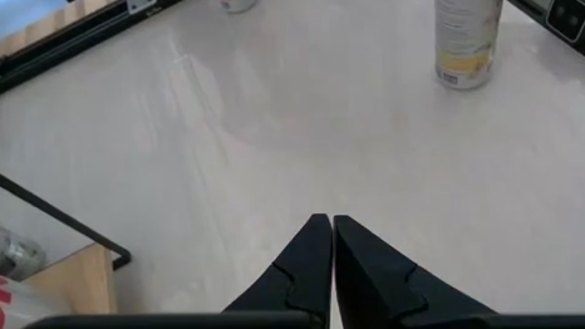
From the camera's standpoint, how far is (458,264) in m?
0.347

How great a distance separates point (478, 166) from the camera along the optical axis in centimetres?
38.5

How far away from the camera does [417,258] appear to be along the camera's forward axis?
360 mm

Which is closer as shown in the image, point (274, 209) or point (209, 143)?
point (274, 209)

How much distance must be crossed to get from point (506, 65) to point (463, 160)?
4.91 inches

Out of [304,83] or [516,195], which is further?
[304,83]

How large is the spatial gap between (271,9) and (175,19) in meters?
0.174

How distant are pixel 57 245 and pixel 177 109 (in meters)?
0.219

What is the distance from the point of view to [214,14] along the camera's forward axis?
636 millimetres

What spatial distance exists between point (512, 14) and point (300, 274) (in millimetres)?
507

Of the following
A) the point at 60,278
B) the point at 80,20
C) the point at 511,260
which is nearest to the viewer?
the point at 511,260

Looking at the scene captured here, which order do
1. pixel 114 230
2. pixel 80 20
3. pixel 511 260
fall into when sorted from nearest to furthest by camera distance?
pixel 511 260
pixel 114 230
pixel 80 20

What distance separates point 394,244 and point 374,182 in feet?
0.217

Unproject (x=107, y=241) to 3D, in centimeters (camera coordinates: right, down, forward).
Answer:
(-18.5, 7.7, 40.3)

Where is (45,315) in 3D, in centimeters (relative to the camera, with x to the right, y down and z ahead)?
(-19.9, 12.2, 32.5)

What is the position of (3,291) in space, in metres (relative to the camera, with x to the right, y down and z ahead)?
(-0.212, 0.094, 0.295)

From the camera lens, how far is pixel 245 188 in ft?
1.454

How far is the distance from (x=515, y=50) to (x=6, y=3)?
3.529 meters

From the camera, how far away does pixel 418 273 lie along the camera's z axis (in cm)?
7.2

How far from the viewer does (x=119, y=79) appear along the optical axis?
0.612 meters

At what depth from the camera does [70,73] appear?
66.0 cm

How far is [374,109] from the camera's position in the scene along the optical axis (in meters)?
0.450

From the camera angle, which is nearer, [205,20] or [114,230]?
[114,230]
